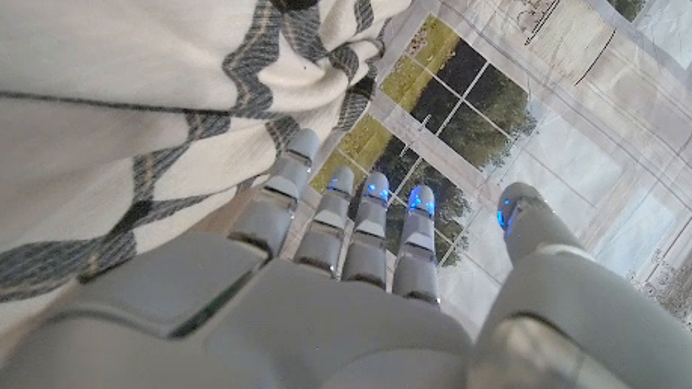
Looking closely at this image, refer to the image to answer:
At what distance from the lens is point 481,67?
54.5cm

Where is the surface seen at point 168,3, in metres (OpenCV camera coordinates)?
(-0.091, -0.093, 0.197)

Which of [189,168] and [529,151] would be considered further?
[529,151]

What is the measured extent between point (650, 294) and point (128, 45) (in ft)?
2.417

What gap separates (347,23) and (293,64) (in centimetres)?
8.9

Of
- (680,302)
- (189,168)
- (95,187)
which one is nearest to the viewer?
(95,187)

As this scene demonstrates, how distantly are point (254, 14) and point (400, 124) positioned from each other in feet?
1.151

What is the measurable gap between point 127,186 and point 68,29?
0.381ft

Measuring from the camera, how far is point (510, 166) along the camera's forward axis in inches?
20.96

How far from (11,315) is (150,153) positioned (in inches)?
5.04

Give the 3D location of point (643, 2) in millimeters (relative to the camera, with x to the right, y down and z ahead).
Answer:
(497, -299, 498)

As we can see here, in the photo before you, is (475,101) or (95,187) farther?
(475,101)

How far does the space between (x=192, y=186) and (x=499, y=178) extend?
44.9 centimetres

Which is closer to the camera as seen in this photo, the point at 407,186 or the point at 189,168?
the point at 189,168

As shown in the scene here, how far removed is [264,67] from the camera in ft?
0.949

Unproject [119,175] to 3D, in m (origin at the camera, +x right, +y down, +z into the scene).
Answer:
(-0.143, -0.011, 0.244)

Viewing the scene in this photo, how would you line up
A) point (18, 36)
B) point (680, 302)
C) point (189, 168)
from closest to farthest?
point (18, 36), point (189, 168), point (680, 302)

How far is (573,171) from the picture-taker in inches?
20.24

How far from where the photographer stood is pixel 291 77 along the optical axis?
32.4 centimetres

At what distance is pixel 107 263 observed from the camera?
294 mm

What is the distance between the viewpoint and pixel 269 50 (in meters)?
0.280

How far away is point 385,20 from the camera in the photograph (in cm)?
47.8

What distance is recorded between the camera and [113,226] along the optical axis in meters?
0.270
